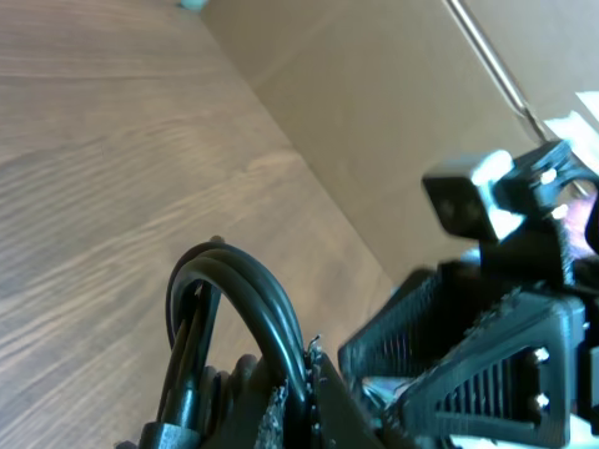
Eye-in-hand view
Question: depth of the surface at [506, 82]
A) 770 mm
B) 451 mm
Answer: A

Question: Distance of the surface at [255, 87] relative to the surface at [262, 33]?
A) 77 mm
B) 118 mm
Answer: B

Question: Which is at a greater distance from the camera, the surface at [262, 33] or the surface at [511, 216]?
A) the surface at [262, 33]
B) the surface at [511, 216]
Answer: A

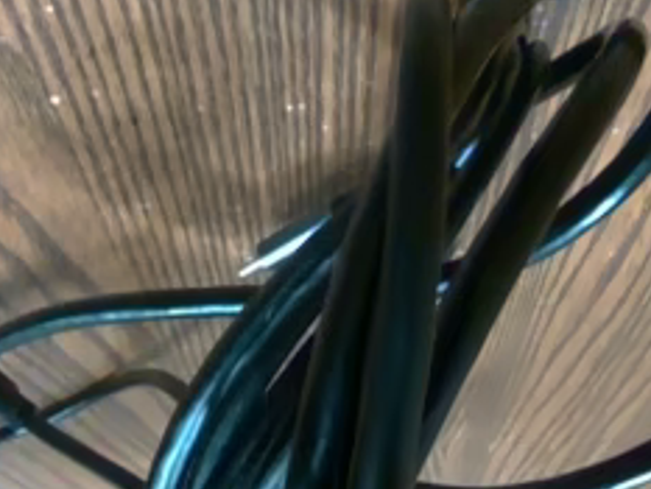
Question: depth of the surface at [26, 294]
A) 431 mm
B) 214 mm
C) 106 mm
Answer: B

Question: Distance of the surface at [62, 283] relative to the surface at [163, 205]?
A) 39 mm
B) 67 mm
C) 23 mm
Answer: A

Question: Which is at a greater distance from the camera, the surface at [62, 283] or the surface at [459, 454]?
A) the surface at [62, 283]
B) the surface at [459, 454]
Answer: B

